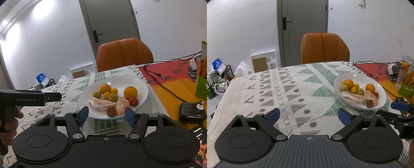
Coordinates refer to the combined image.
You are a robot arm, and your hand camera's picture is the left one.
Point column 78, row 34 or the peeled pale segment at column 101, row 105: which one is farther away from the camera?
Answer:
point column 78, row 34
Work out how far the dark reddish fruit at column 111, row 111 is from the camera's viewpoint. Use centimetres. Round it. Don't use digits.
Answer:
twenty-two centimetres
Has the larger orange at column 130, row 92 got more than 11 centimetres of space between it and the camera?
Answer:
yes
What's the straight distance from point column 168, row 85 over to the larger orange at column 130, row 92 (centimetres)? Round it. Don't use digits.
Answer:
sixteen centimetres
Please report the distance between the lens and point column 168, row 85. Use centimetres. Round it. Don't use digits.
Answer:
twenty-nine centimetres
Taking depth into account, what's the distance between the dark reddish fruit at column 111, row 111 and point column 165, row 104 (centimetres)? Round it. Don't use digits.
Answer:
fifteen centimetres
